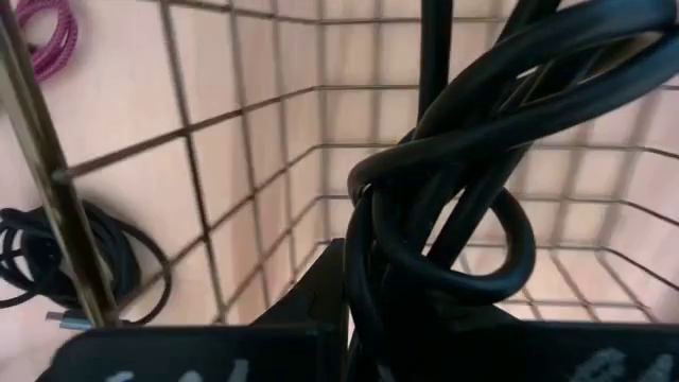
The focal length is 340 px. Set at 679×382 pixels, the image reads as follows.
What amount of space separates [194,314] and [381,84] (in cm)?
18.6

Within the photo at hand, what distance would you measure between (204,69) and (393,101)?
0.299ft

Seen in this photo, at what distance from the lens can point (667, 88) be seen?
6.03 inches

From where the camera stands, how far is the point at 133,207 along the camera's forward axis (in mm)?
196

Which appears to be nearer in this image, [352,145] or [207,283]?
[352,145]

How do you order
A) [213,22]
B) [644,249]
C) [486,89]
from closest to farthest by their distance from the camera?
1. [486,89]
2. [213,22]
3. [644,249]

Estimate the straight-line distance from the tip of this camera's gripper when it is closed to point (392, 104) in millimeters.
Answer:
83

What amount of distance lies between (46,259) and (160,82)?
0.132 m

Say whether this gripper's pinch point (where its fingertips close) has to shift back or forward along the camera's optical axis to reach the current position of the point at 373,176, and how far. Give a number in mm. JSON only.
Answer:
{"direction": "back", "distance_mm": 29}

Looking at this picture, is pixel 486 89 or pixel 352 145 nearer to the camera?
pixel 486 89

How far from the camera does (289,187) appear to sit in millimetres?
185

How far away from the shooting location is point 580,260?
0.630 feet

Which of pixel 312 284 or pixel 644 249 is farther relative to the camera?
pixel 644 249

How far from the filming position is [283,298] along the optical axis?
0.067m

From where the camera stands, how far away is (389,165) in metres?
0.077

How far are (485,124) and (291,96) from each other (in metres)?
0.118

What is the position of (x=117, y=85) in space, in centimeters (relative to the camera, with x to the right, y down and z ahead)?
(-10.9, -5.3, 16.9)

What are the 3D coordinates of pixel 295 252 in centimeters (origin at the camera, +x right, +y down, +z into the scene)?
(-2.4, 3.4, 20.1)

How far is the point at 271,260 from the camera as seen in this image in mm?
204

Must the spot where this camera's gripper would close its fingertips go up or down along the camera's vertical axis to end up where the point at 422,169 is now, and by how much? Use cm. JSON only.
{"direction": "up", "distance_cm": 2.3}

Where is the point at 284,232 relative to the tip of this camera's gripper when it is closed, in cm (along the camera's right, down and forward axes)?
(-4.0, 0.4, 8.7)

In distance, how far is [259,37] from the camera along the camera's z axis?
0.512 feet

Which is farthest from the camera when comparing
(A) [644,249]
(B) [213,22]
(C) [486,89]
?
(A) [644,249]

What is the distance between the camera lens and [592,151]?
16.7 centimetres

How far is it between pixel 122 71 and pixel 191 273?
0.390 feet

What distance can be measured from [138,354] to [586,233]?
0.216 meters

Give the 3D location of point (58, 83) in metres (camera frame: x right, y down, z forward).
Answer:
(-0.139, -0.055, 0.170)
